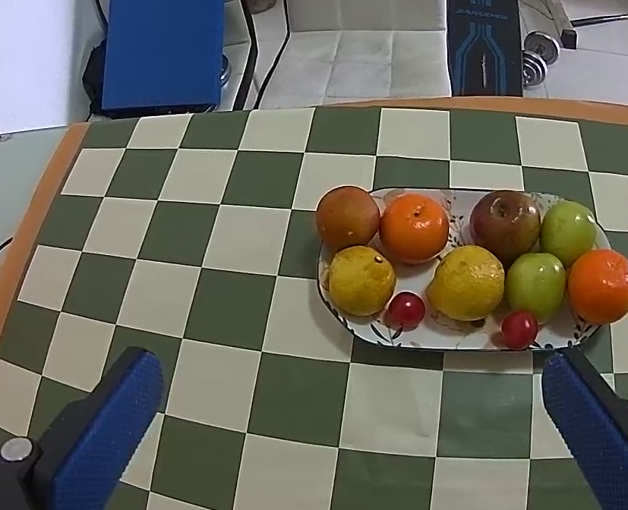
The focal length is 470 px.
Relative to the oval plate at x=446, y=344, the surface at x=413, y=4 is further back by 59.7 centimetres.
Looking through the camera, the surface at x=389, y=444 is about 35.3 centimetres away.
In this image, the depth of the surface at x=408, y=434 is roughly 35.4 centimetres.
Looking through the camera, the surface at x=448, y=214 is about 42.6 centimetres away.
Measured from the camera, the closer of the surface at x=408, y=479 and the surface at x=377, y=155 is the surface at x=408, y=479.
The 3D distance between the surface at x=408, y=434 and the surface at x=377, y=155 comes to 28.6 centimetres.
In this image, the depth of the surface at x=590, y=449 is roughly 8.0 centimetres.
